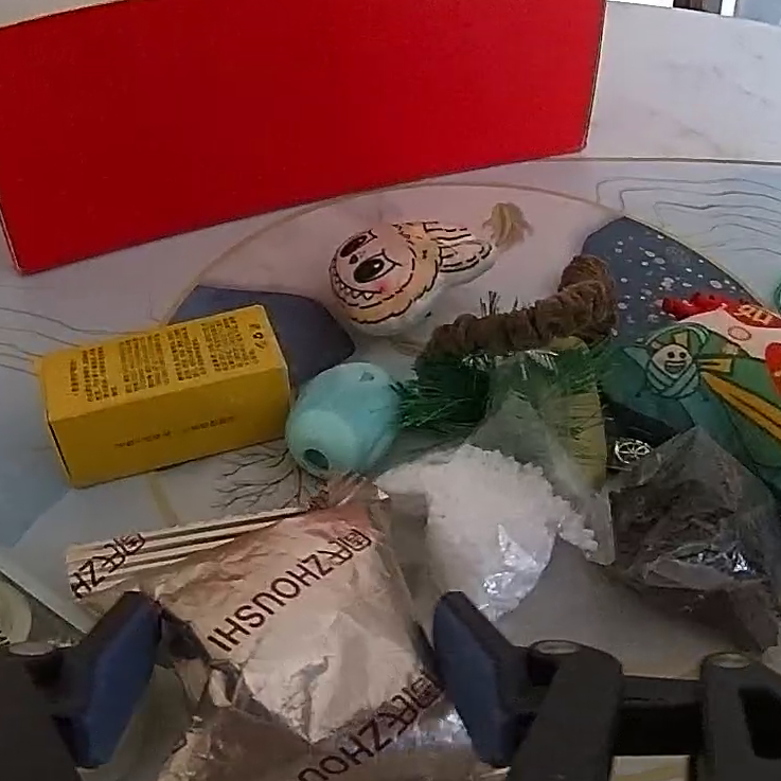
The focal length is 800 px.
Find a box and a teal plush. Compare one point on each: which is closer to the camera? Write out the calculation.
Box: pixel (181, 65), depth ≈ 27.3 cm
Teal plush: pixel (340, 428), depth ≈ 22.2 cm
Comparison: 22.2 < 27.3
Closer: teal plush
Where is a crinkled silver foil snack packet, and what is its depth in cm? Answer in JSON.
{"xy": [322, 725], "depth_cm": 12.7}
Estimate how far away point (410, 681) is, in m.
0.13
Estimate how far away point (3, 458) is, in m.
0.25
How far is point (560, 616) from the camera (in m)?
0.20
